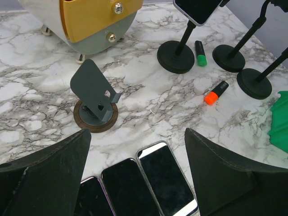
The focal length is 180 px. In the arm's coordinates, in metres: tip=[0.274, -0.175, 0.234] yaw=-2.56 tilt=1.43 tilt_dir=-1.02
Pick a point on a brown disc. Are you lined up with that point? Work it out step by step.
Brown disc: at (95, 128)
Where the gripper would land if it went straight down: (115, 179)
Offset right in the picture ~ -0.051 m
Offset up in the picture ~ 0.098 m
Picture right, in the arm's axes = (cos(yaw), sin(yaw)) = (cos(-2.56), sin(-2.56)) = (-0.836, -0.549)
Picture up, in the arm's axes = (-sin(yaw), cos(yaw)) = (0.549, -0.836)
Move = offset right * picture right + offset up * picture up = -0.051 * (-0.836, -0.549) + 0.098 * (0.549, -0.836) = (0.096, -0.054) m
New position = tip + move = (0.274, -0.175) + (0.096, -0.054) = (0.370, -0.229) m
Length of the move = sqrt(0.096**2 + (-0.054)**2) = 0.110 m
Lined up (within 0.02 m)? 0.110 >= 0.02, so no
